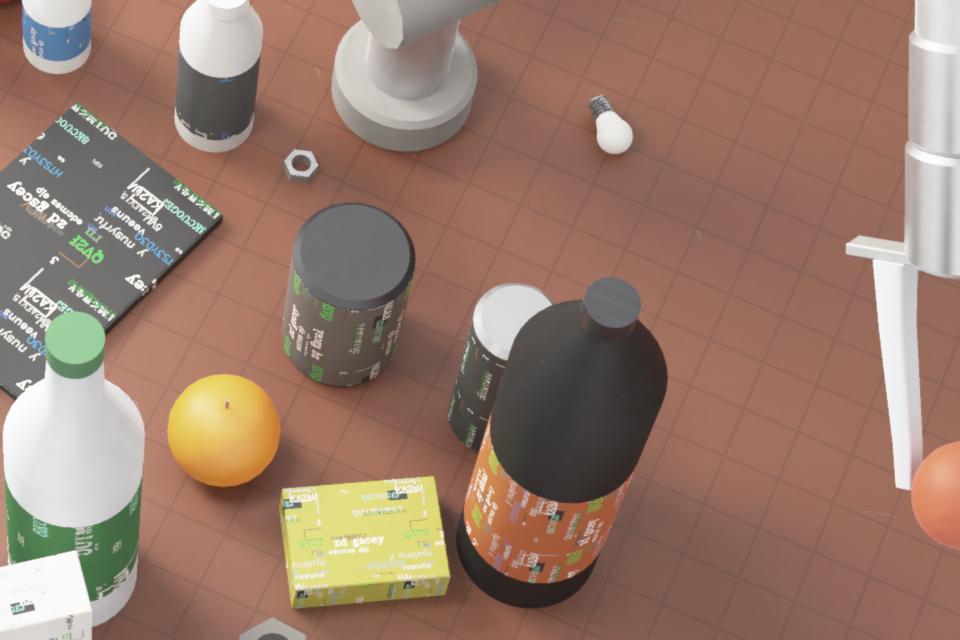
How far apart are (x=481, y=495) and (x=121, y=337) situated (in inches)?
10.82

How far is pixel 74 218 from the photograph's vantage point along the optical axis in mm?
1800

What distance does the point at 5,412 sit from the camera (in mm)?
1742

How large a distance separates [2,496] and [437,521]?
0.264m

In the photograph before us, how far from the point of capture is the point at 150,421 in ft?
5.746

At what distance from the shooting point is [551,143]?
74.22 inches

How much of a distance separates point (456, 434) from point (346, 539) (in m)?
0.111

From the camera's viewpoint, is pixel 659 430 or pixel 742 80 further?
pixel 742 80

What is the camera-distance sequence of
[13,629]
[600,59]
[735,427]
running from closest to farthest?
[13,629] → [735,427] → [600,59]

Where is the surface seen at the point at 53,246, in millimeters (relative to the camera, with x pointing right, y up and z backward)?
(-269, 46, -1789)

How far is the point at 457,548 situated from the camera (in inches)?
68.35

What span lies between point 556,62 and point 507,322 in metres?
0.310

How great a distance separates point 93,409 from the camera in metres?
1.481

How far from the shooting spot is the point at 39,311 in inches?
69.53

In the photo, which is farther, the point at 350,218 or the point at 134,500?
the point at 350,218

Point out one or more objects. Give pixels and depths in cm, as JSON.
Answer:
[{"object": "nut", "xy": [304, 159], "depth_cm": 184.8}, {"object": "box", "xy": [363, 542], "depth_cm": 169.9}]

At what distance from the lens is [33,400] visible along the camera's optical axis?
4.925 feet

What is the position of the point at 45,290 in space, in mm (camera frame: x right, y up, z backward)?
(-272, 18, -1773)
